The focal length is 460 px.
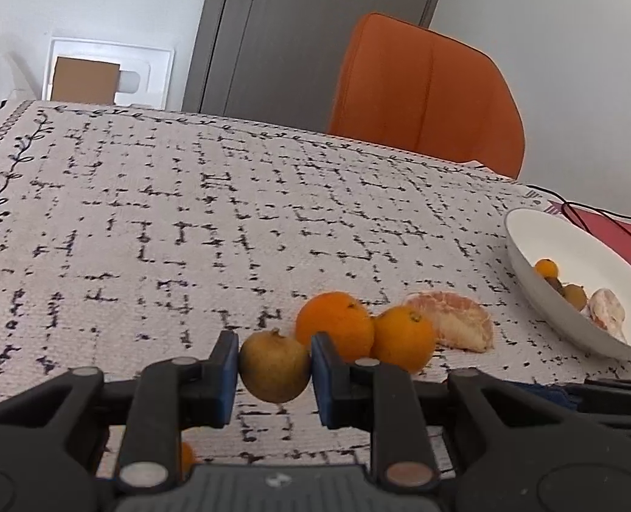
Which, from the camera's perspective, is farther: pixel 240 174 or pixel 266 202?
pixel 240 174

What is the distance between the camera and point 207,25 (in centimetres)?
144.2

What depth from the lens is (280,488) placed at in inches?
2.29

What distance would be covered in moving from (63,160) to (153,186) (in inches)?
3.24

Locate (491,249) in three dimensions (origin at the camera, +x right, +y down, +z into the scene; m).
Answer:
(0.169, -0.005, 0.411)

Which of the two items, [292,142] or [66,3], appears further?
[66,3]

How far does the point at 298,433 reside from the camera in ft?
0.644

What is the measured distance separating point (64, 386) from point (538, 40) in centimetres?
146.5

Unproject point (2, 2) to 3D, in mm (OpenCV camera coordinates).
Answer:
(-1096, -899, 1132)

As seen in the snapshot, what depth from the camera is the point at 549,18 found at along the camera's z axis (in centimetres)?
109.5

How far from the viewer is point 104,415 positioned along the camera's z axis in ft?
0.283

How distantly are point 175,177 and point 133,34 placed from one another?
4.521ft

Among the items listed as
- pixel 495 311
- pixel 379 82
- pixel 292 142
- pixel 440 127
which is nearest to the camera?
pixel 495 311

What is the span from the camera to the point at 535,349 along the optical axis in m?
0.303

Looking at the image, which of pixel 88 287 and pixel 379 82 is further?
pixel 379 82

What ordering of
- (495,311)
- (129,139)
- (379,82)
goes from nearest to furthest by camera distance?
1. (495,311)
2. (129,139)
3. (379,82)

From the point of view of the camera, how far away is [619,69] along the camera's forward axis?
0.895 metres

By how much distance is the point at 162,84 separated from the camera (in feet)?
4.940

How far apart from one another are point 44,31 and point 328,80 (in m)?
1.115

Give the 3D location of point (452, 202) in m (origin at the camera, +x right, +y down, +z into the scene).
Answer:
(0.146, -0.055, 0.464)

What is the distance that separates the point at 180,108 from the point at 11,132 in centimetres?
137.5

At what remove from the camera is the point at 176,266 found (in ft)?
0.837

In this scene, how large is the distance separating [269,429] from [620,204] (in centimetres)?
108.8
